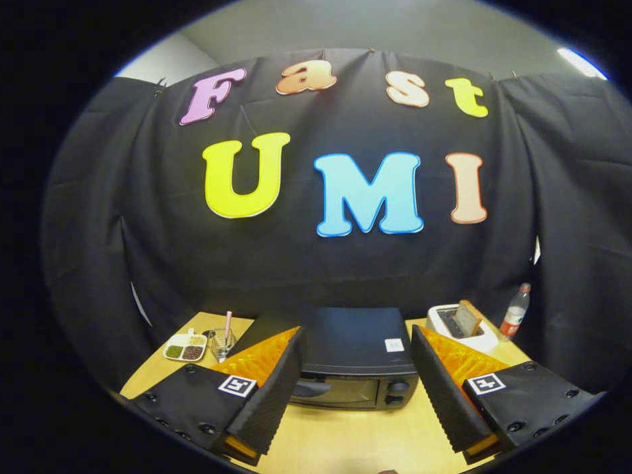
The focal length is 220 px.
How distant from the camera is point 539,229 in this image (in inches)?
21.13

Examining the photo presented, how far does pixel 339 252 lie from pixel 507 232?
2.226 ft

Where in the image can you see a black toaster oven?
[357,363]

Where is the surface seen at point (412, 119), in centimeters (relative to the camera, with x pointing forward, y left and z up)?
(59.3, -30.8, 48.1)

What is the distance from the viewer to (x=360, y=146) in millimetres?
621

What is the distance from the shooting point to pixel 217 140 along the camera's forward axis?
2.187 feet

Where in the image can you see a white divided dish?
(185, 348)

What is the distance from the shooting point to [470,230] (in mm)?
620

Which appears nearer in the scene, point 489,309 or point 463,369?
point 463,369

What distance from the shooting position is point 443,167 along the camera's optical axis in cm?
60.3

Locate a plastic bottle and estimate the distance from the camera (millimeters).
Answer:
(515, 311), 395 millimeters

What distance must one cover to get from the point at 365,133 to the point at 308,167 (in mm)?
226

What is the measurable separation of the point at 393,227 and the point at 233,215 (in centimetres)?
52.4

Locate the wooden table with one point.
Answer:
(357, 438)

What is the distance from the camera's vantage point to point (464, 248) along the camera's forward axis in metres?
0.63

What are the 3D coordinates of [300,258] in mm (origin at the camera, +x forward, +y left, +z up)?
(687, 52, -79)

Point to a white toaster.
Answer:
[460, 330]

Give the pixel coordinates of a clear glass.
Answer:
(220, 343)

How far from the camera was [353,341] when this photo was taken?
34.2cm

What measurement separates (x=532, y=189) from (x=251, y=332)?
116.4cm

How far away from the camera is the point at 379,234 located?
2.144 feet

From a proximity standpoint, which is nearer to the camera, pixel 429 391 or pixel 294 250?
pixel 429 391

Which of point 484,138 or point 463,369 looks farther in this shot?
point 484,138
